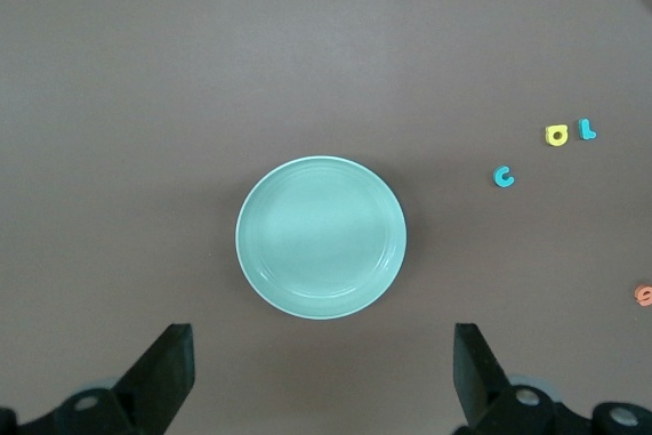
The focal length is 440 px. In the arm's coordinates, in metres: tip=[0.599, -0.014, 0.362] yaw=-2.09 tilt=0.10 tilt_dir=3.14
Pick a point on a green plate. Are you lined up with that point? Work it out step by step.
Green plate: pixel (320, 232)
Spot straight below the gripper: (329, 166)
Gap right in the picture ≈ -0.013 m
Gap up in the picture ≈ -0.081 m
Picture right, in the arm's axes = (cos(yaw), sin(yaw)) = (cos(-2.09), sin(-2.09)) = (-0.496, -0.868)
Picture up, in the arm's axes = (-sin(yaw), cos(yaw)) = (0.868, -0.496)
Move = gap right * picture right + gap up * picture up = -0.013 * (-0.496, -0.868) + (-0.081) * (0.868, -0.496) = (-0.064, 0.051) m
New position = tip + move = (0.599, -0.014) + (-0.064, 0.051) = (0.535, 0.037) m
Length of the move = sqrt((-0.064)^2 + 0.051^2) = 0.082 m
Lined up (within 0.02 m)? 0.082 >= 0.02, so no
